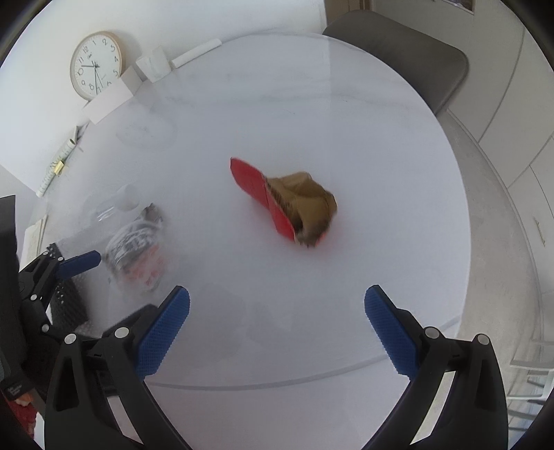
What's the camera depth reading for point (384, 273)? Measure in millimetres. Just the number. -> 158
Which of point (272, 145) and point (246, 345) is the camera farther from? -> point (272, 145)
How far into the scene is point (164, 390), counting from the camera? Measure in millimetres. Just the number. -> 152
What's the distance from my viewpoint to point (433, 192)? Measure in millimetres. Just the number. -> 172
